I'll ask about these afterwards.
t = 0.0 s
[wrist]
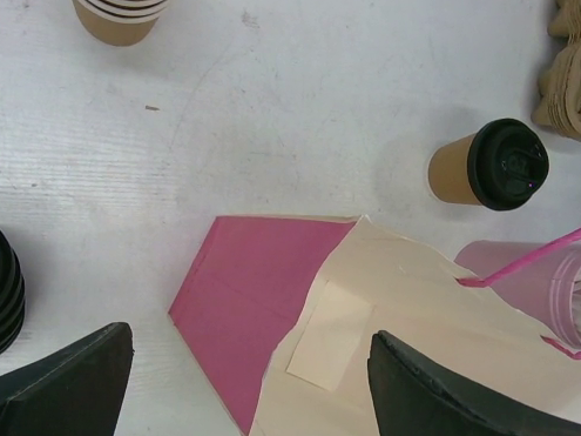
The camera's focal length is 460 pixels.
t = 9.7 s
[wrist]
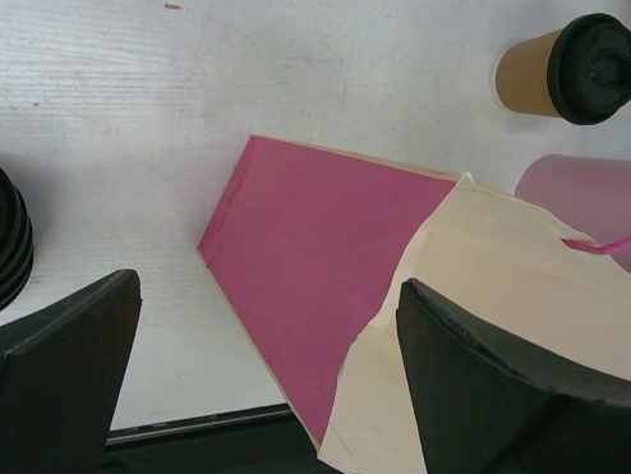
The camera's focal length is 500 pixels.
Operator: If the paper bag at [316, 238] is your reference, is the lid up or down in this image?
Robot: Up
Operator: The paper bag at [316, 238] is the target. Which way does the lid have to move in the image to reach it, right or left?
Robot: Left
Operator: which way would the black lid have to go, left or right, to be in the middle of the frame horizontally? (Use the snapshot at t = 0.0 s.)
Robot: Left
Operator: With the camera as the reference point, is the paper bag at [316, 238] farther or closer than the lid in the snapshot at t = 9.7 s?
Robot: Closer
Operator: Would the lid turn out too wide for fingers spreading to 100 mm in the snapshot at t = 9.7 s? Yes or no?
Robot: No
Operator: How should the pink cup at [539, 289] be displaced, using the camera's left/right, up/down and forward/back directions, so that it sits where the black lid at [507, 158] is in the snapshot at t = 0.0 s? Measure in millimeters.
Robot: Left 32 mm; up 126 mm; back 3 mm
